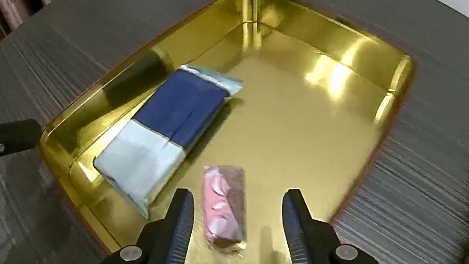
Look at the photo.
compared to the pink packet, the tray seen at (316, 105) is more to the right in this shot.
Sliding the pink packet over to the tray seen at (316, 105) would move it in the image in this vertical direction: up.
